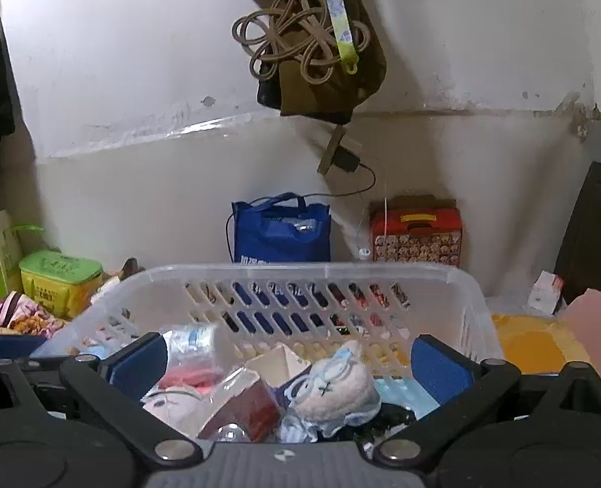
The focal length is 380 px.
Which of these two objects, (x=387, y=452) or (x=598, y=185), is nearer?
(x=387, y=452)

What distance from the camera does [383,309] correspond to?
28.7 centimetres

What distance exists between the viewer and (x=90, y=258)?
111.5 cm

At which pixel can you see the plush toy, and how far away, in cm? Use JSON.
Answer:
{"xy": [337, 388], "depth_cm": 20.9}

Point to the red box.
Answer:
(243, 409)

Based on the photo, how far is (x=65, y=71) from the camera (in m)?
0.928

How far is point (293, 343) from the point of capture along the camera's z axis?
1.029 feet

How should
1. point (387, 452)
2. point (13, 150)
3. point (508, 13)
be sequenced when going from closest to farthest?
point (387, 452) < point (508, 13) < point (13, 150)

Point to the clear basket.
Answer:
(337, 269)

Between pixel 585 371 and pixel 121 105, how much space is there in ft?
3.784

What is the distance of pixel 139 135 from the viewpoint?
995mm

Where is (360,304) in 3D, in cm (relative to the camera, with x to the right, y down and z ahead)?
(4.6, 4.7, 29.1)

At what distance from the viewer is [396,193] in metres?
1.033

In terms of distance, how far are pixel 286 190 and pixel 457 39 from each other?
64.9 centimetres

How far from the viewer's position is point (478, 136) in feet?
3.187

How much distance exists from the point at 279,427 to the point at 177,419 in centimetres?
6.9

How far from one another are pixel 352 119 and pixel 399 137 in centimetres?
13.7

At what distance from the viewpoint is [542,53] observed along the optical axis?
874mm

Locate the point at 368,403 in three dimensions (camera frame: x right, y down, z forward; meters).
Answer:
(0.040, 0.093, 0.209)

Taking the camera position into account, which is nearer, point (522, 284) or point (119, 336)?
point (119, 336)
